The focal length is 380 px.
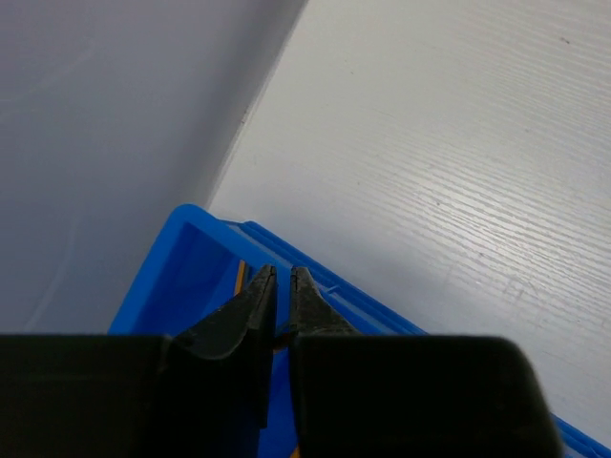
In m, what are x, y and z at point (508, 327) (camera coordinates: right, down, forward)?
(0.129, 0.058, 0.228)

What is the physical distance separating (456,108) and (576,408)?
0.637 feet

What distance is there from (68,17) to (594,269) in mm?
312

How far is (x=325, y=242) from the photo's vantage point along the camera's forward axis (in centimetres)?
26.6

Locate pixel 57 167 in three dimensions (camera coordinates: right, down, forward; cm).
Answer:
(-13.7, -3.7, 21.1)

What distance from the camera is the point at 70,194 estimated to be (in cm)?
22.7

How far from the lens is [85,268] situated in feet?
0.867

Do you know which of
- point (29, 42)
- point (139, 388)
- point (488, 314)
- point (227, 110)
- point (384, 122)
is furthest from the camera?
point (227, 110)

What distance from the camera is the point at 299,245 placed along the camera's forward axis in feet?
0.891

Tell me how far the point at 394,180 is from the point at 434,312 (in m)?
0.090

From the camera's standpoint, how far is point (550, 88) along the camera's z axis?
22.5 cm

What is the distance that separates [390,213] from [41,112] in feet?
0.686

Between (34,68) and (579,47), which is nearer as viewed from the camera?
(34,68)

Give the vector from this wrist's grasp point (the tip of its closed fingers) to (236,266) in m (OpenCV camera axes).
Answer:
(-0.041, 0.009, 0.130)

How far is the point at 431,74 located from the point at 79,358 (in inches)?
10.45

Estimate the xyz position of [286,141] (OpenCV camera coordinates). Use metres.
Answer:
(-0.008, -0.067, 0.277)

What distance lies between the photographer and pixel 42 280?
0.238m

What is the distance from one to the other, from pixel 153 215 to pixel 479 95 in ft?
0.821

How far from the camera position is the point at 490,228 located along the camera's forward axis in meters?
0.233

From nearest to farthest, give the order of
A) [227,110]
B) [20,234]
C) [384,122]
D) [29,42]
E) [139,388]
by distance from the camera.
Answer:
[139,388] → [29,42] → [20,234] → [384,122] → [227,110]

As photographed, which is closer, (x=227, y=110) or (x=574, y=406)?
(x=574, y=406)

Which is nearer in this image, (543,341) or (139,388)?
(139,388)

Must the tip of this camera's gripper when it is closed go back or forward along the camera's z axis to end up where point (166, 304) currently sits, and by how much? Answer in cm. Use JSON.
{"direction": "forward", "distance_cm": 8.9}

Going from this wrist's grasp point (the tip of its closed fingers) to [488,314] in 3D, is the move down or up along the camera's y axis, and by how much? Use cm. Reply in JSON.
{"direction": "down", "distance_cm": 3.4}

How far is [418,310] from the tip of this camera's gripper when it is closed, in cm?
13.1

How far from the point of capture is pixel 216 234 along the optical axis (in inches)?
7.67

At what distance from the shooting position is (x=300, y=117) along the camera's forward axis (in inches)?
10.81
